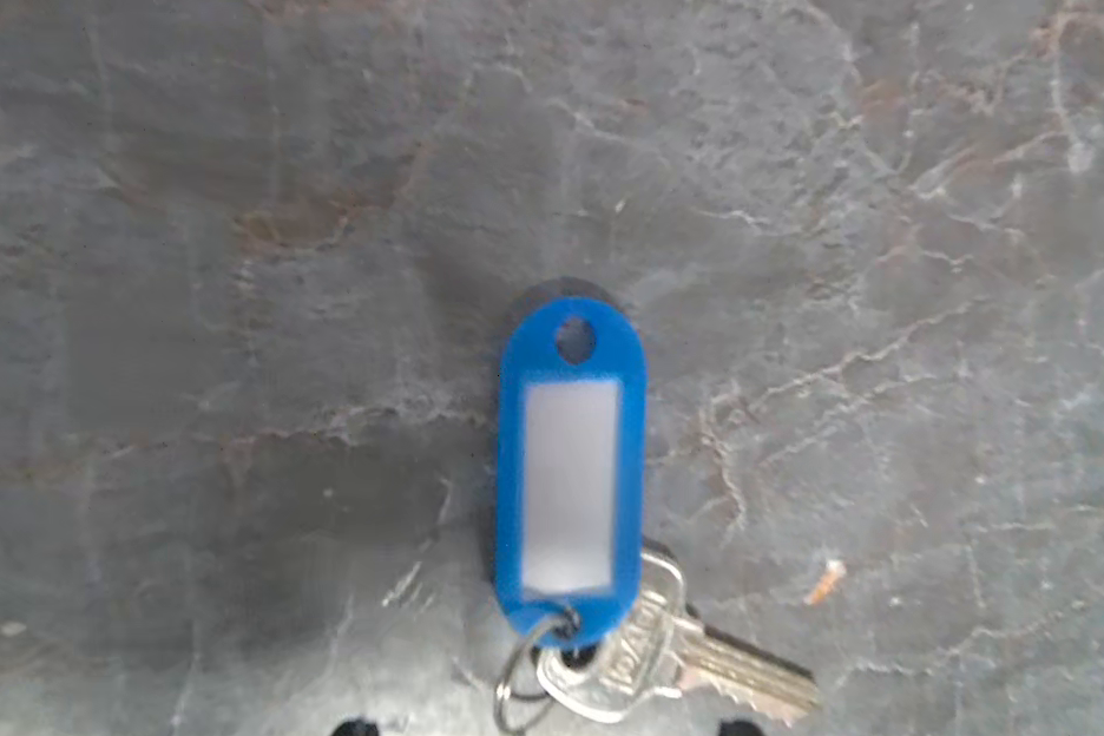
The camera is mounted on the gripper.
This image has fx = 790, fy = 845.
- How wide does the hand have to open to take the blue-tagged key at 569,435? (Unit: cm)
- That'd be about 2.2 cm.
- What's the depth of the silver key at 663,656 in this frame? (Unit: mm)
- I'd say 126 mm.
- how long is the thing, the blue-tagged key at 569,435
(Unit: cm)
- 4.9 cm.
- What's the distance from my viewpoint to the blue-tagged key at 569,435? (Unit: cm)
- Depth: 11.5 cm.
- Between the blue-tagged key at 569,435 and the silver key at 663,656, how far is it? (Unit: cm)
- approx 3.9 cm
